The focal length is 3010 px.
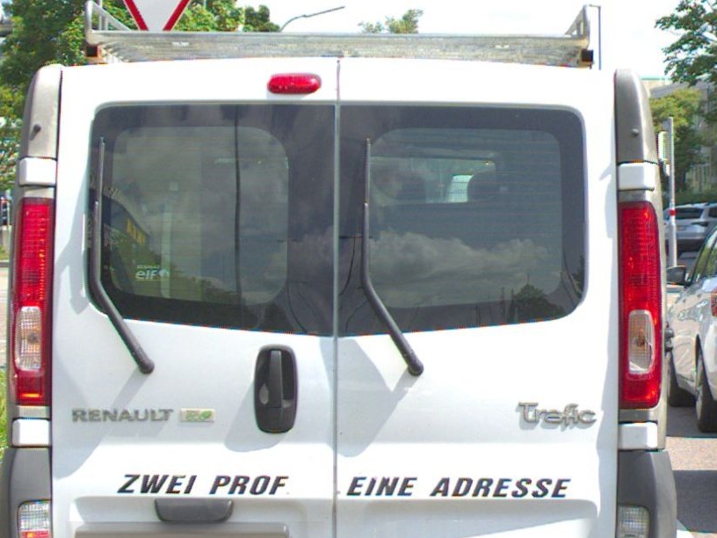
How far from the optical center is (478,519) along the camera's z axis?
315 inches

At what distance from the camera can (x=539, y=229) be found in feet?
33.8

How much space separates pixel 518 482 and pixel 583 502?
182mm

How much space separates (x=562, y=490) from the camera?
8.01 m

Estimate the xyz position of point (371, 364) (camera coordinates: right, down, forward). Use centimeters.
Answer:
(3, 25, 802)

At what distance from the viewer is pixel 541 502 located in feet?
26.2

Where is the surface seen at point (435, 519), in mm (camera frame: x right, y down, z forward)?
(205, 661, 8006)

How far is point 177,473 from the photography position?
26.5 feet

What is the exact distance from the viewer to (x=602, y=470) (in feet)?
26.4

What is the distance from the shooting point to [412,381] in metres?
7.98

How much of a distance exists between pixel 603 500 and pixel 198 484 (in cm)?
108

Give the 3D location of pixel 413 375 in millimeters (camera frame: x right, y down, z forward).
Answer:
(149, 285, 8104)

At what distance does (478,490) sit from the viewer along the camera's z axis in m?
8.01

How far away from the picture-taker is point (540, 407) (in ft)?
26.4
